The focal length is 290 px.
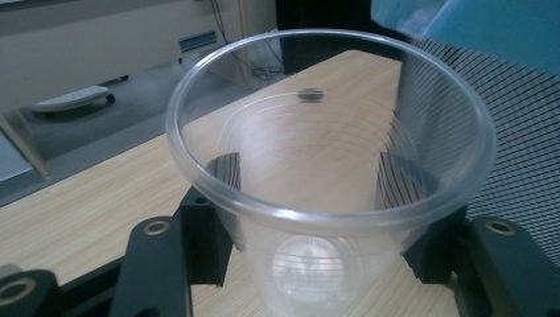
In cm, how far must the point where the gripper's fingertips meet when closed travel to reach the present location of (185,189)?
28.6

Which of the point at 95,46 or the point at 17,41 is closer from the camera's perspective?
the point at 17,41

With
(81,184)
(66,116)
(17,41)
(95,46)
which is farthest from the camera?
(66,116)

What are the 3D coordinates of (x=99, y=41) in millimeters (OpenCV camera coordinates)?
(-771, -501, 1215)

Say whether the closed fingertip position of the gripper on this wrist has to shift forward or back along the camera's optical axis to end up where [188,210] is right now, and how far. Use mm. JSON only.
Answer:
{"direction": "back", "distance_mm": 40}

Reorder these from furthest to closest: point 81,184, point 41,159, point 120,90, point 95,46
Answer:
point 120,90
point 41,159
point 95,46
point 81,184

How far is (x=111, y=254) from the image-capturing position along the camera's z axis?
0.981 feet

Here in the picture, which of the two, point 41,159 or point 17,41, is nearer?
point 17,41

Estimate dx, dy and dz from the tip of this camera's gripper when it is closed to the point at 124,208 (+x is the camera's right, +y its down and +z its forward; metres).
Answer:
(-0.198, 0.052, 0.233)

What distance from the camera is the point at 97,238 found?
315 millimetres

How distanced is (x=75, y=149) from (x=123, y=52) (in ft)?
1.882

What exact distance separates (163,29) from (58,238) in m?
1.292

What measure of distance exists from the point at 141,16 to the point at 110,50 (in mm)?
208

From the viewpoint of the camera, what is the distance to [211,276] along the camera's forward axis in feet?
0.262

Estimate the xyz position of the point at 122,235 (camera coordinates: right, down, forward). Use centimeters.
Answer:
(-17.5, 8.5, 31.6)

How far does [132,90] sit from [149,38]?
2.380 feet

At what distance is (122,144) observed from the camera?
1476mm

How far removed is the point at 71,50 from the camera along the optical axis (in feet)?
3.835

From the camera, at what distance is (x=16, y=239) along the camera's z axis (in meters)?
0.316

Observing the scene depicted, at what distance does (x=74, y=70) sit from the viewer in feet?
3.972

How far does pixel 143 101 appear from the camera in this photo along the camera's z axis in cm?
181.9

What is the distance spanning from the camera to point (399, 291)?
0.261 m

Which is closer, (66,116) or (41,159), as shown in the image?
(41,159)

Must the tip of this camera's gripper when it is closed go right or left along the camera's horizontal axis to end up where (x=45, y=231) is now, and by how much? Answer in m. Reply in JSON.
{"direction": "left", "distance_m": 0.276}

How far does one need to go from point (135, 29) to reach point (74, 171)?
0.710 meters

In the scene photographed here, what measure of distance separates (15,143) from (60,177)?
21.4 centimetres

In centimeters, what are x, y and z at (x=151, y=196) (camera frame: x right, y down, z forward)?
(-16.2, 4.7, 36.0)
